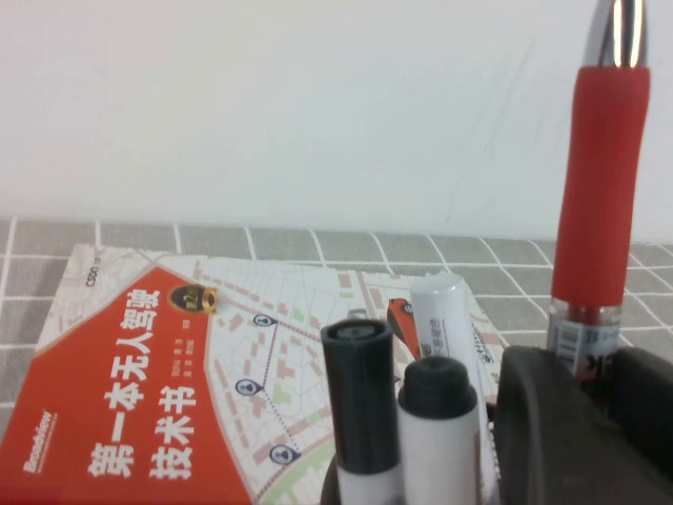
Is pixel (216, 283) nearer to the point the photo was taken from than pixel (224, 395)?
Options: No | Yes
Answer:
No
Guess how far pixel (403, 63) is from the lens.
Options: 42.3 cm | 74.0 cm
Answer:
42.3 cm
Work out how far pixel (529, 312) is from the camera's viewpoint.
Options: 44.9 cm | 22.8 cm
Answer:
44.9 cm
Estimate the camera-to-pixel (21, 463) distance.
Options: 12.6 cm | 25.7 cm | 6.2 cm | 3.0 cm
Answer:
25.7 cm
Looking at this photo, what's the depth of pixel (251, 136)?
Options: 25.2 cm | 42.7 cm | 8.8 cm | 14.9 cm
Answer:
42.7 cm
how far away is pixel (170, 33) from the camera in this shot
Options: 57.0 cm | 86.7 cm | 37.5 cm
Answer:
37.5 cm
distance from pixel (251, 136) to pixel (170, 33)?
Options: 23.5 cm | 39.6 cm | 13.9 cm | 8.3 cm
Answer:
8.3 cm
